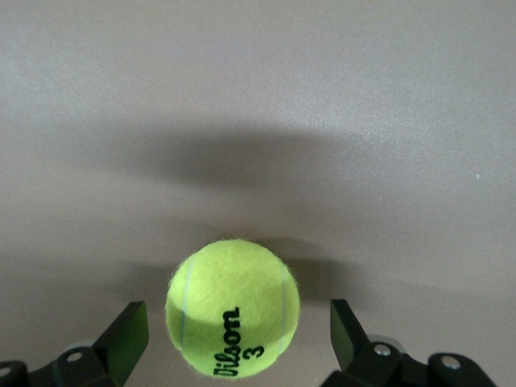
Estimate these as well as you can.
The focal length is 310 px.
open gripper how much for the yellow-green tennis ball at (231, 310)?
0.064 m
